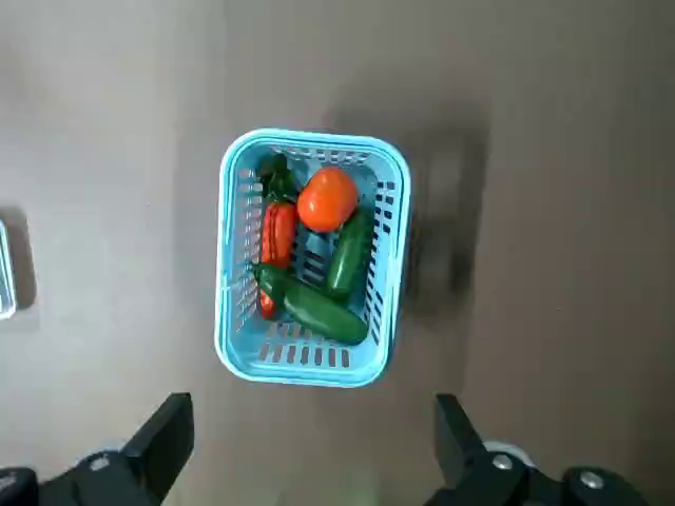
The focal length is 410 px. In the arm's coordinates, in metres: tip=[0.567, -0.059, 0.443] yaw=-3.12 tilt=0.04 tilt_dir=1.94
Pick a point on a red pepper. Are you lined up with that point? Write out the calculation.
Red pepper: at (276, 234)
Going straight down, the gripper lands at: (329, 246)
Gap right in the image ~ -0.071 m
Gap up in the image ~ 0.022 m
Image right, in the arm's axes = (cos(yaw), sin(yaw)) = (cos(-3.12), sin(-3.12)) = (-1.000, -0.022)
Image up, in the arm's axes = (-sin(yaw), cos(yaw)) = (0.022, -1.000)
Move = gap right * image right + gap up * image up = -0.071 * (-1.000, -0.022) + 0.022 * (0.022, -1.000) = (0.071, -0.020) m
Goal = tip + move = (0.567, -0.059) + (0.071, -0.020) = (0.638, -0.079) m
Distance to move = sqrt(0.071**2 + (-0.020)**2) = 0.074 m
Lined up (within 0.02 m)? 0.074 >= 0.02, so no
